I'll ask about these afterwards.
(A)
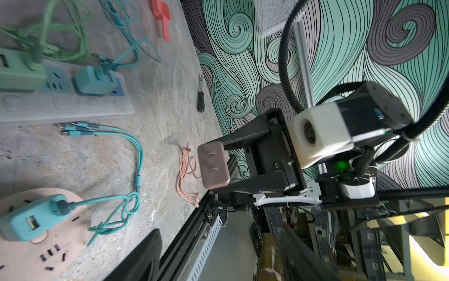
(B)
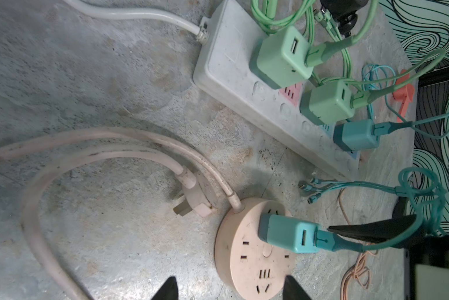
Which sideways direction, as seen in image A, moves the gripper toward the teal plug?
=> left
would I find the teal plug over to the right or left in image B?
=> right
